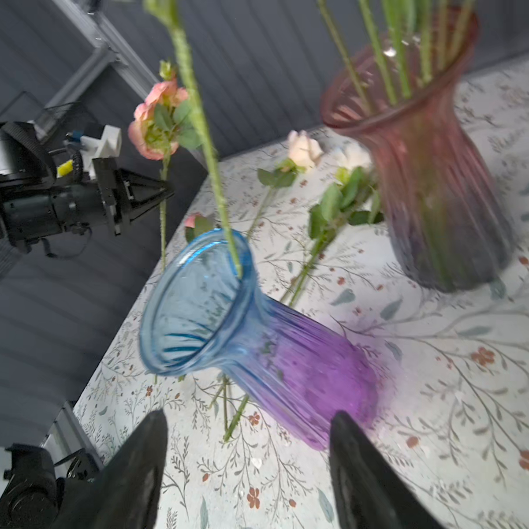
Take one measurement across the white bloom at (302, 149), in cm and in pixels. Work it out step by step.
Real size ≈ 7.6 cm
Endpoints: (287, 136), (317, 162)
Size in the image = √((317 - 287)² + (162 - 136)²) = 40 px
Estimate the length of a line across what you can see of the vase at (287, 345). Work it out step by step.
Real size ≈ 21.3 cm
Endpoints: (157, 284), (375, 387)
Size in the image = √((375 - 157)² + (387 - 284)²) = 241 px
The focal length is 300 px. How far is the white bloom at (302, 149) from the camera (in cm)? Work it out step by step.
Depth = focal length × real size / size in the image = 300 × 7.6 / 40 = 57.0 cm
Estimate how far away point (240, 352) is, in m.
0.189
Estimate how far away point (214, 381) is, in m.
0.447
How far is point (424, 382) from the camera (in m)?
0.279
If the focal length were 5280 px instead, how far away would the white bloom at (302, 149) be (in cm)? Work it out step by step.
Depth = focal length × real size / size in the image = 5280 × 7.6 / 40 = 1003.2 cm
